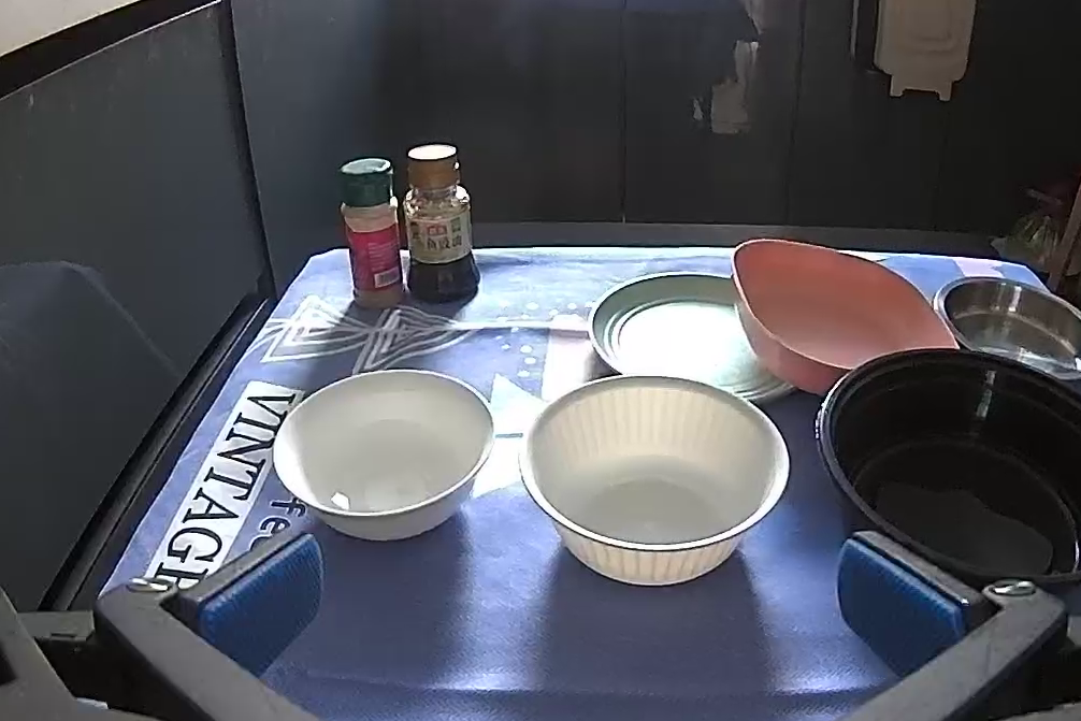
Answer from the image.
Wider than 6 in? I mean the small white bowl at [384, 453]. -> No
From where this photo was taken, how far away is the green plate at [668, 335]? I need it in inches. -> 20.4 in
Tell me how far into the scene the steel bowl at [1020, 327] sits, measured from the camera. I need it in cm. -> 51.8 cm
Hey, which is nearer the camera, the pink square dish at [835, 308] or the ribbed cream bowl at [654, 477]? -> The ribbed cream bowl
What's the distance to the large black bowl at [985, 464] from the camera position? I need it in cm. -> 40.1 cm
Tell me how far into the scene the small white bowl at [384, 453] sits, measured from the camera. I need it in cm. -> 39.9 cm
